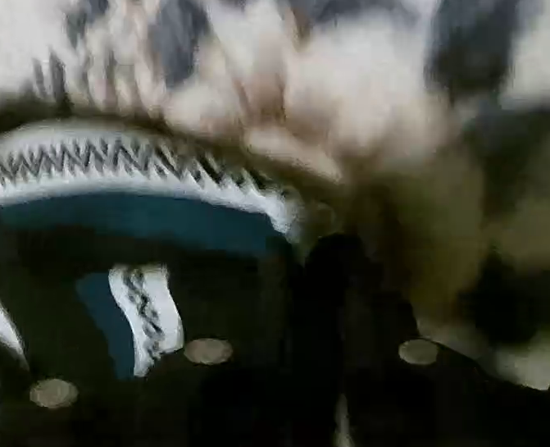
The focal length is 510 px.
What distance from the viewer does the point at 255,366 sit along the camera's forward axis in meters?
0.083

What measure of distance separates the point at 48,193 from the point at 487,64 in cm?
13.0

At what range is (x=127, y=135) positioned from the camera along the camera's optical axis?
0.126 meters

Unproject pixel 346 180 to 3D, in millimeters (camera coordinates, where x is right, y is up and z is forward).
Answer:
(16, 9, 110)

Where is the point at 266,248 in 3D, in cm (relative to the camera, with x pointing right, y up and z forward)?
(-0.2, -0.6, 11.4)

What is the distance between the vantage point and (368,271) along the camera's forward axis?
0.111m

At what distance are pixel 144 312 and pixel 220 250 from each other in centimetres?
4.1

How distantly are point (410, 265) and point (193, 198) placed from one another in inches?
2.06

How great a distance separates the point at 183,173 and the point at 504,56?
0.250ft

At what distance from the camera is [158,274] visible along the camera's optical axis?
0.448ft

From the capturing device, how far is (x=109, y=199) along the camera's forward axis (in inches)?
5.32

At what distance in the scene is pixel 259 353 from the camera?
3.38 inches

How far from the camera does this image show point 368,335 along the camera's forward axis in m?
0.088

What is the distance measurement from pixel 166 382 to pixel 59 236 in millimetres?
94

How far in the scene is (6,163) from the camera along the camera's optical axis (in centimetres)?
15.5

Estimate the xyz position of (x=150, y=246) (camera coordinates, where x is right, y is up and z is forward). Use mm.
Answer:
(-34, -7, 134)

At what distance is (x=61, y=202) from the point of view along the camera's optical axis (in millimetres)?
147
